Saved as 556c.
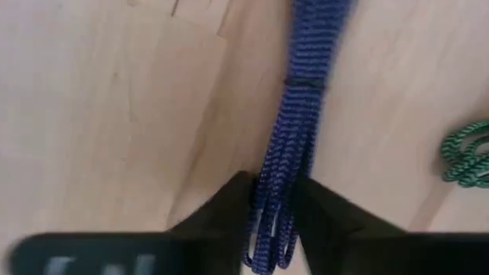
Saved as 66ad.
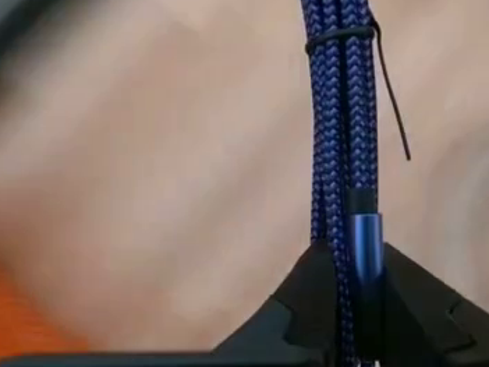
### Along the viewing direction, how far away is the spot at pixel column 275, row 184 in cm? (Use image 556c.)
9.0 cm.

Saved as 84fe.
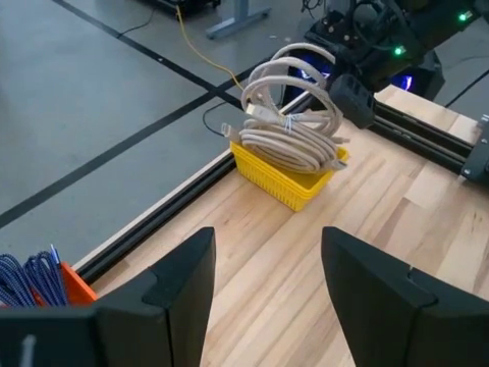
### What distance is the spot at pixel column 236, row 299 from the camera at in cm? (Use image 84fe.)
42.4 cm.

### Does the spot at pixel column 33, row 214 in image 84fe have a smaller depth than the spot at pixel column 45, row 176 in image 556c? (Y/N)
N.

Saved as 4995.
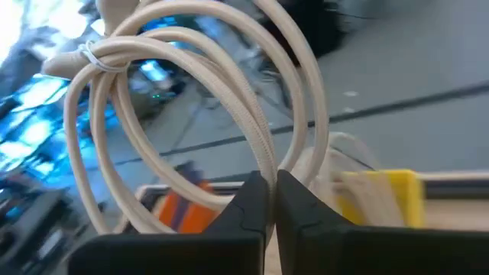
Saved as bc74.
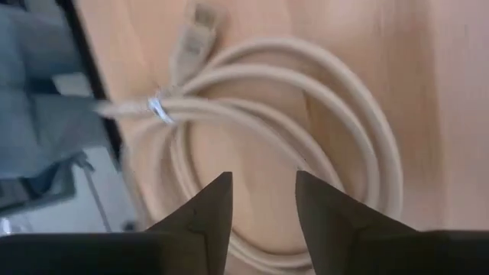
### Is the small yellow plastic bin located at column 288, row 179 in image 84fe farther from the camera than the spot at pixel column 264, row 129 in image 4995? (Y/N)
Y.

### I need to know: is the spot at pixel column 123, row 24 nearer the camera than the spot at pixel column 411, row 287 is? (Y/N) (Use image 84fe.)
N.

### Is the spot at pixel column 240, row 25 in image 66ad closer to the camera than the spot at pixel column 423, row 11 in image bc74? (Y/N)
N.

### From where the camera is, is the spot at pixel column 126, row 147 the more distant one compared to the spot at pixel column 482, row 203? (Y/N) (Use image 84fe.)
Y.

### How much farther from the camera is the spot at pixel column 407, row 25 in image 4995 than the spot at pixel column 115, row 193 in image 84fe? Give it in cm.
32.5 cm.

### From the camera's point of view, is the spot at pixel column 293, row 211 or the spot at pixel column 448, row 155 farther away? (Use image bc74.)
The spot at pixel column 293, row 211.

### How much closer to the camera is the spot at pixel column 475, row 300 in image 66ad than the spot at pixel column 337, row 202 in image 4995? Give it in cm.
12.7 cm.

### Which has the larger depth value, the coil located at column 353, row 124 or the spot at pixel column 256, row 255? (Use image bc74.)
The spot at pixel column 256, row 255.

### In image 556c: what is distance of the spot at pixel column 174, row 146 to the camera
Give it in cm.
8.5 cm.

